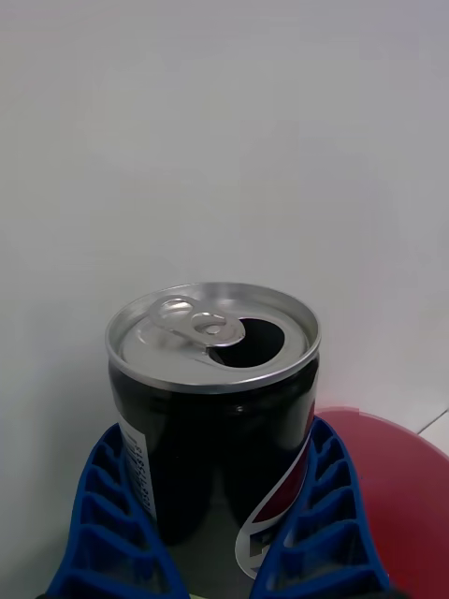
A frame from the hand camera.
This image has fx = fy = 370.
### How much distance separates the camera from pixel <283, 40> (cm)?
The depth is 15.8cm.

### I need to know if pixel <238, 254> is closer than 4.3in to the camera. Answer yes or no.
No.

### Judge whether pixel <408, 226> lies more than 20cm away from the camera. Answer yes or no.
Yes.

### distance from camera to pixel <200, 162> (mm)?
Estimated at 158mm.

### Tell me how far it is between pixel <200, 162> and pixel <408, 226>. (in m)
approx 0.205m

